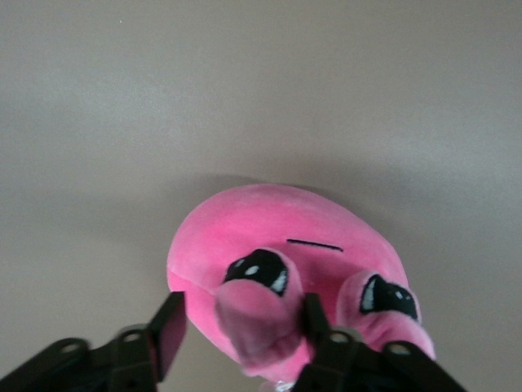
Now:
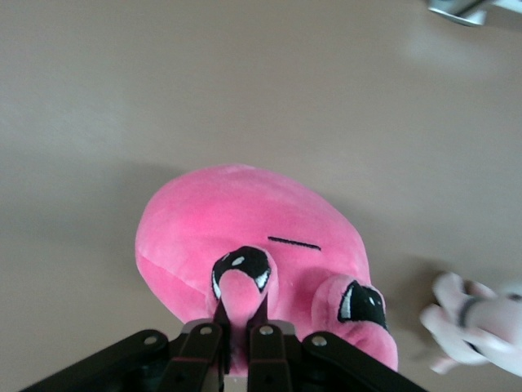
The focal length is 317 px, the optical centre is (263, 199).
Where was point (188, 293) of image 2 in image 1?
moved
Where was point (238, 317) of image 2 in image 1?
moved
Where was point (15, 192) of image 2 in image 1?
hidden
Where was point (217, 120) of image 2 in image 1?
[443, 145]
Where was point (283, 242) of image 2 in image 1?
moved
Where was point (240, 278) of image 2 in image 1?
moved
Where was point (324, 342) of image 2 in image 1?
on the gripper
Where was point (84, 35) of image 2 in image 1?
[276, 35]
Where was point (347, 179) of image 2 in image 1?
out of view
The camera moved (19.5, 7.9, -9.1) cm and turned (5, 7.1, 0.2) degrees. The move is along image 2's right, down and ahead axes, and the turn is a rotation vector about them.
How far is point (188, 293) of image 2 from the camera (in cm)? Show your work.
Same point in image 1: it moved, so can't triangulate
Estimated depth ≈ 17.6 cm
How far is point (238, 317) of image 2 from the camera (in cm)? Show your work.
Same point in image 1: it moved, so can't triangulate
Estimated depth ≈ 12.9 cm
